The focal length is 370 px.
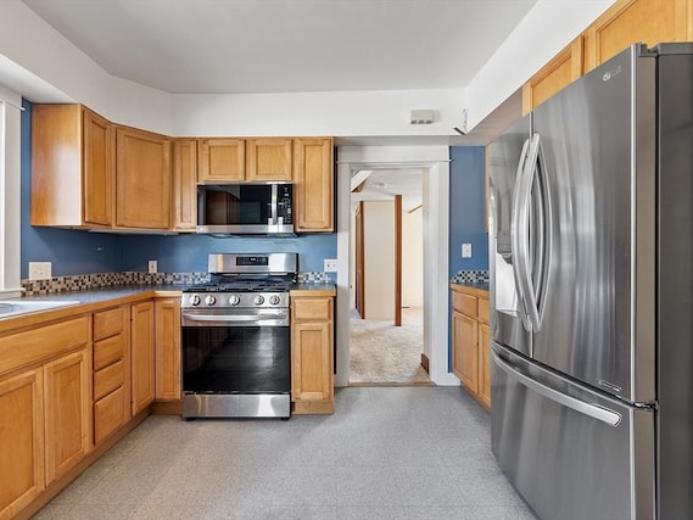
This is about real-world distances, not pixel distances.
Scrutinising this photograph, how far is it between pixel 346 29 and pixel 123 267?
2.62 meters

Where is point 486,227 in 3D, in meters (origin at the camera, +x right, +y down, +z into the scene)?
(1.24, -0.29, 3.35)

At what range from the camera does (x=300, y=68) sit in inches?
103

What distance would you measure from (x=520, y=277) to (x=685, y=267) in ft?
1.64

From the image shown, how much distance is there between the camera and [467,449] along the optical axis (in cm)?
225

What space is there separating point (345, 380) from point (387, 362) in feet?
2.93

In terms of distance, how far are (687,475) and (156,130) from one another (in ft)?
11.3

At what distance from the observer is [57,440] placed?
66.9 inches

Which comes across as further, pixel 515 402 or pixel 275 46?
pixel 275 46

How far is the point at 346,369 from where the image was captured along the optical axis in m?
3.26

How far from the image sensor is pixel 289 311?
2632 millimetres

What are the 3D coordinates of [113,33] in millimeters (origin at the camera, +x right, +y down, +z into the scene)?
(-1375, -1337, 2143)

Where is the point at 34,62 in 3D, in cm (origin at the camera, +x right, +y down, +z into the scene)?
(-168, -106, 194)

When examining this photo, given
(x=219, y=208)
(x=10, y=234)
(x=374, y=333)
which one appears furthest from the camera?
(x=374, y=333)

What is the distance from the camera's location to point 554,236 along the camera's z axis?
54.9 inches

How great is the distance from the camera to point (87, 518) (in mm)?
1616

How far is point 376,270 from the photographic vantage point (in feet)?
22.6

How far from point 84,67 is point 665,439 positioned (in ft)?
11.2

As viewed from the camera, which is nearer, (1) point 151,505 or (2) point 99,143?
(1) point 151,505

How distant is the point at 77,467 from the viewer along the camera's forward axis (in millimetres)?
1900

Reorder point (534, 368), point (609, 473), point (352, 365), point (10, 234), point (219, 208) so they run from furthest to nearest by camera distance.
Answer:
point (352, 365), point (219, 208), point (10, 234), point (534, 368), point (609, 473)

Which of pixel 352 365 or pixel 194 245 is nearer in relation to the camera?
pixel 194 245

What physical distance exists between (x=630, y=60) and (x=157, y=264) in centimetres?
332
